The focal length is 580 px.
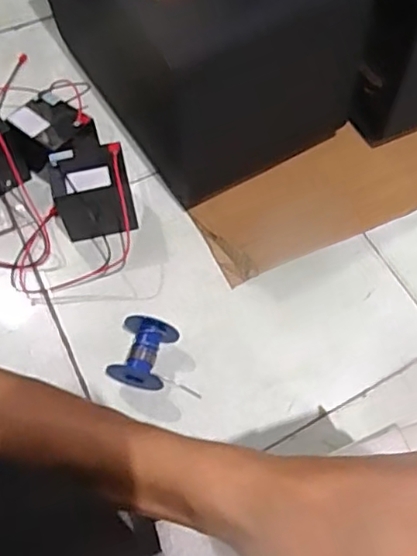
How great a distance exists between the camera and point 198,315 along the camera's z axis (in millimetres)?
728

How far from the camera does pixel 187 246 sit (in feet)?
2.501

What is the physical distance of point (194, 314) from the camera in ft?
2.389

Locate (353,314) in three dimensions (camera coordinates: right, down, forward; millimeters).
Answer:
(182, 42, 713)

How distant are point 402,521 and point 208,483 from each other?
0.248 feet

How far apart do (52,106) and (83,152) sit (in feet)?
0.322

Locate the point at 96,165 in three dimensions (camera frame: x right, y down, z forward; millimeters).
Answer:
(-132, -139, 704)

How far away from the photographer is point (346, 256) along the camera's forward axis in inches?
29.41

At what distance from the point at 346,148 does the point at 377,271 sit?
0.193 metres

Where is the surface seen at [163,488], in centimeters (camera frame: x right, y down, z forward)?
(-1.7, 8.5, 25.0)

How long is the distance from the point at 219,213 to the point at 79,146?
0.199 metres

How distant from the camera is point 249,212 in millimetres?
777

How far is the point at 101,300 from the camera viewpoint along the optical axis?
73.5 centimetres

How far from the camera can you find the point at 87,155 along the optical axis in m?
0.714

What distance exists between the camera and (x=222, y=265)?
74.5 centimetres

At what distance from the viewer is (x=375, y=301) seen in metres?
0.715
